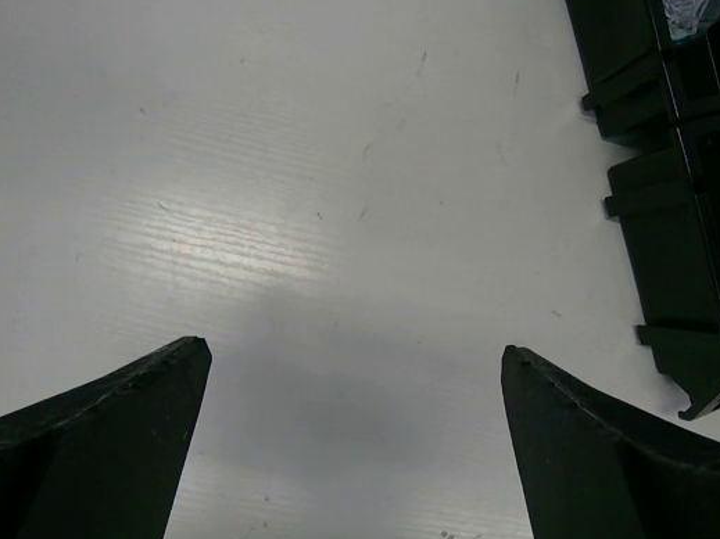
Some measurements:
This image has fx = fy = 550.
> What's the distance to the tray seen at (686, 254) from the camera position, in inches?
12.0
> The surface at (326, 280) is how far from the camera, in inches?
13.1
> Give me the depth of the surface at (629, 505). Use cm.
7.3
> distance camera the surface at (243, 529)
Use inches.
12.6
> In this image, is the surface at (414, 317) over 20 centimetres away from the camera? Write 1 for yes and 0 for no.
1
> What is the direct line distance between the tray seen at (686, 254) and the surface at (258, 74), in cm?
27.1
